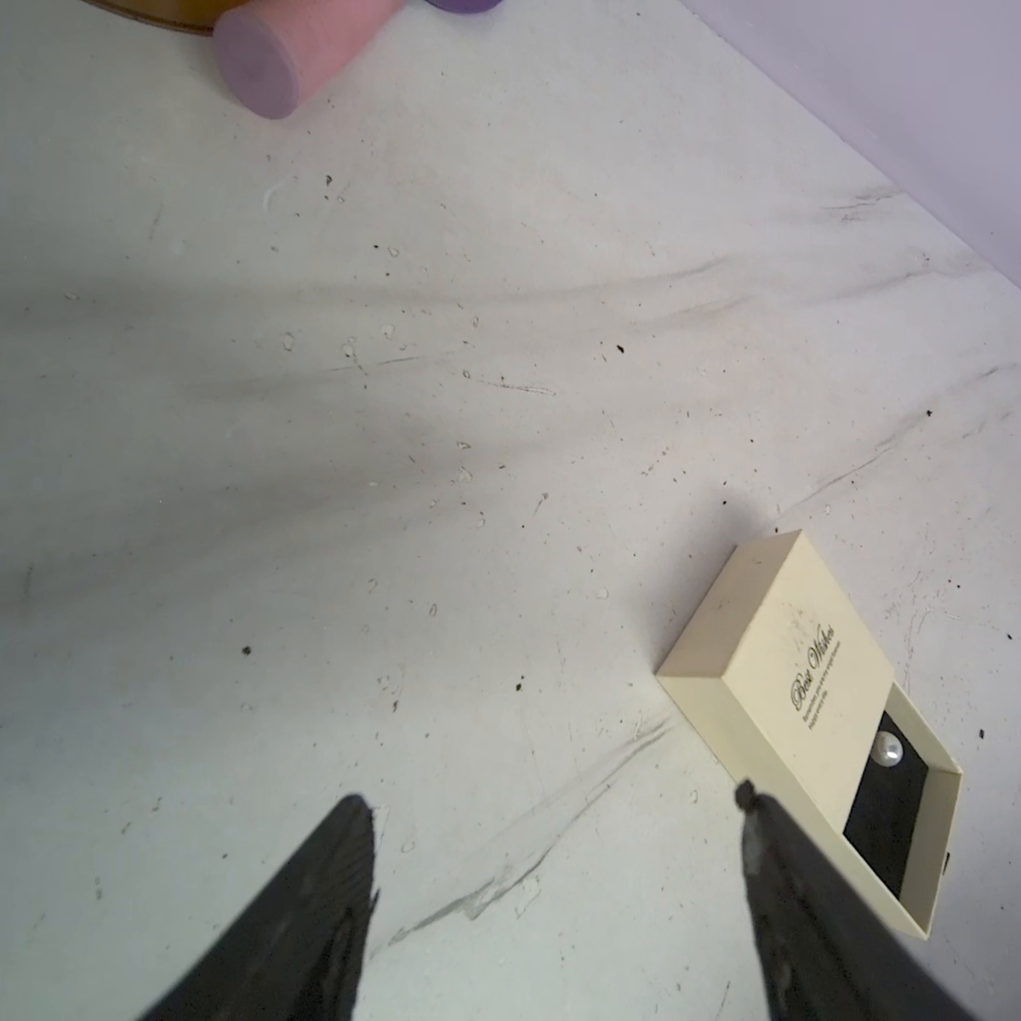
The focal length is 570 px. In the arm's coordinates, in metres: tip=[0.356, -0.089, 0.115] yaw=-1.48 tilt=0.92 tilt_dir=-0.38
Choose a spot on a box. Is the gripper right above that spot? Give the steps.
Box: pixel (779, 678)
Spot straight below the gripper: (402, 774)
Gap right in the image: about 0.130 m
Gap up in the image: about 0.027 m
Image right, in the arm's axes = (cos(yaw), sin(yaw)) = (cos(-1.48), sin(-1.48)) = (0.091, -0.996)
Image up, in the arm's axes = (-sin(yaw), cos(yaw)) = (0.996, 0.091)
Move = gap right * image right + gap up * image up = 0.130 * (0.091, -0.996) + 0.027 * (0.996, 0.091) = (0.039, -0.127) m
New position = tip + move = (0.356, -0.089) + (0.039, -0.127) = (0.395, -0.216) m
Length of the move = sqrt(0.039^2 + (-0.127)^2) = 0.133 m
Lined up (within 0.02 m)? 0.133 >= 0.02, so no
